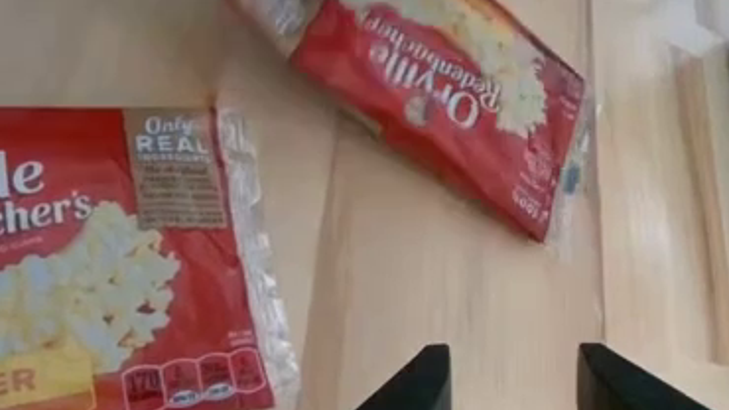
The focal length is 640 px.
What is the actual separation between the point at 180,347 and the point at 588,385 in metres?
0.140

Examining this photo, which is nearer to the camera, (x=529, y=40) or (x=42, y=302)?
(x=42, y=302)

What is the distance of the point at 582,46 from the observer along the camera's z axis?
34.9 cm

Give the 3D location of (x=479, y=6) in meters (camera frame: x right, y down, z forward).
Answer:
(0.054, -0.091, 0.298)

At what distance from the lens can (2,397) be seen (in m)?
0.178

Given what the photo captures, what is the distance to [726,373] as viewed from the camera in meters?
0.299

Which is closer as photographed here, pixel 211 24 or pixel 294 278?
pixel 294 278

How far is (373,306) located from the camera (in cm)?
24.2

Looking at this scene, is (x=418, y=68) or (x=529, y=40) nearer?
(x=418, y=68)

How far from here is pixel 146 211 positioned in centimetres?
21.1

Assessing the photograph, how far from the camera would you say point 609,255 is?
0.298 m

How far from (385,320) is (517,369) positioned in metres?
0.061

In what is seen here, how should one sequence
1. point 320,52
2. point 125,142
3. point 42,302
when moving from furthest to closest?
point 320,52 → point 125,142 → point 42,302

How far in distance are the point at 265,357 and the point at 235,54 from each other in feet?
0.393

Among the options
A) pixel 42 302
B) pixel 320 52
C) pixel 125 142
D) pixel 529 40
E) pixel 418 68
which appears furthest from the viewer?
pixel 529 40

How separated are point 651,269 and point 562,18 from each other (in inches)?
5.79

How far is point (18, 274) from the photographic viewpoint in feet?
0.623

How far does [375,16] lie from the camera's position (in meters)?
0.259

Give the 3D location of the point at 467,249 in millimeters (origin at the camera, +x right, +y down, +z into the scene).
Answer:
(44, 19, 268)

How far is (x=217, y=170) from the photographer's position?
0.753 ft

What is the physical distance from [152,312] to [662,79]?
314 millimetres

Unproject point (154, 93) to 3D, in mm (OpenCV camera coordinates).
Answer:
(-73, -39, 244)

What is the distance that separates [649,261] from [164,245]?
22.9cm
